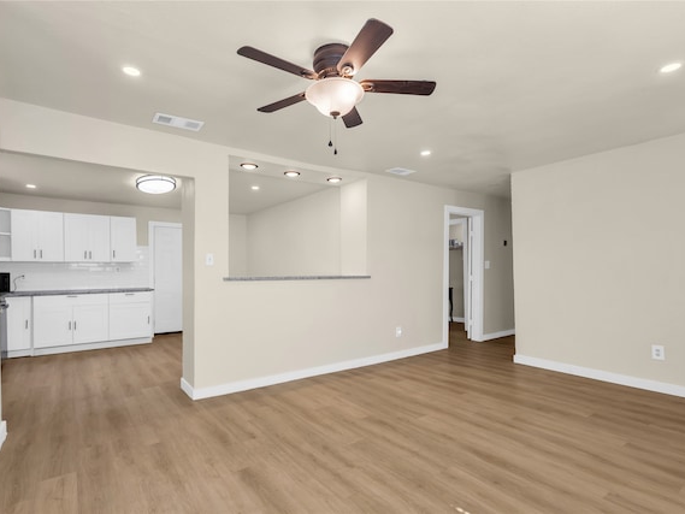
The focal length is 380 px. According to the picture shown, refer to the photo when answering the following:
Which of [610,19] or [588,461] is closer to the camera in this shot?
[610,19]

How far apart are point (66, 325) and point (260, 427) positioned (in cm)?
402

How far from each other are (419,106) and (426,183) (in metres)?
2.55

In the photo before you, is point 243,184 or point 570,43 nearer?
point 570,43

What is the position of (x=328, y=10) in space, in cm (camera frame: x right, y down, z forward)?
(-7, -114, 175)

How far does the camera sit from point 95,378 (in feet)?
13.3

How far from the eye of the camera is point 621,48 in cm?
210

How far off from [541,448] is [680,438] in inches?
41.0

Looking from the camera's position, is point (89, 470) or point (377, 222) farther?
point (377, 222)

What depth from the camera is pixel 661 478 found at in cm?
217

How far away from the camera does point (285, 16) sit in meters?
1.79

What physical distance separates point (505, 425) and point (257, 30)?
3077mm

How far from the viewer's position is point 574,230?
13.9ft

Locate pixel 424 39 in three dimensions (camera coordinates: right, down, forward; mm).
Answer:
(426, -1138, 1986)

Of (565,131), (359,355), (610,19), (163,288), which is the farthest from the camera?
(163,288)

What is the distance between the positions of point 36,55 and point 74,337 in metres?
4.40

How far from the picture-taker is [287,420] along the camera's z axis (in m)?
2.95

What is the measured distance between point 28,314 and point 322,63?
5.33 metres

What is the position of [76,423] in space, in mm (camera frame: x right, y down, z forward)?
(-2069, 1292, 2876)

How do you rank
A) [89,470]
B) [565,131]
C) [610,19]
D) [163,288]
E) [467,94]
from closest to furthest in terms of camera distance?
[610,19] → [89,470] → [467,94] → [565,131] → [163,288]

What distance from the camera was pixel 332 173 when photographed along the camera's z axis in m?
4.55

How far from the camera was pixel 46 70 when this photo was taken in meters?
2.22

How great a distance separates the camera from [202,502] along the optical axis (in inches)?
75.2
